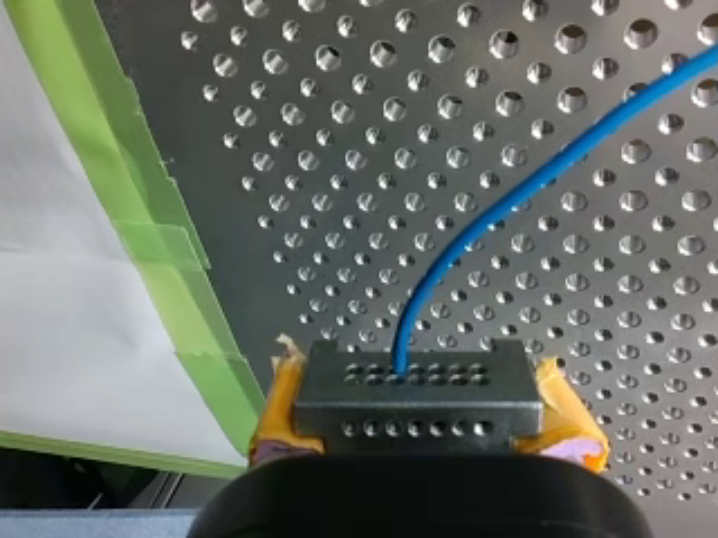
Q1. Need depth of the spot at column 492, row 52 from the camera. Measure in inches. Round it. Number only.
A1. 8

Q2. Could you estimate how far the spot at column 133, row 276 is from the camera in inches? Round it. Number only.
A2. 14

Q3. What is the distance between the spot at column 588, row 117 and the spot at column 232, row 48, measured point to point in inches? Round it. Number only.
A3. 5

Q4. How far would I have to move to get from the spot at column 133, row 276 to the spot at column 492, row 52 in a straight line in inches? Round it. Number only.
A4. 9

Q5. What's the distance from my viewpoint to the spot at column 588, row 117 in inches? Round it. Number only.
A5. 9

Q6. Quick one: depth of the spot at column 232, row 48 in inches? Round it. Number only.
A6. 10

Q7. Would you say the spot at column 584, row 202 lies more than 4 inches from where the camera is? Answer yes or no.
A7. yes

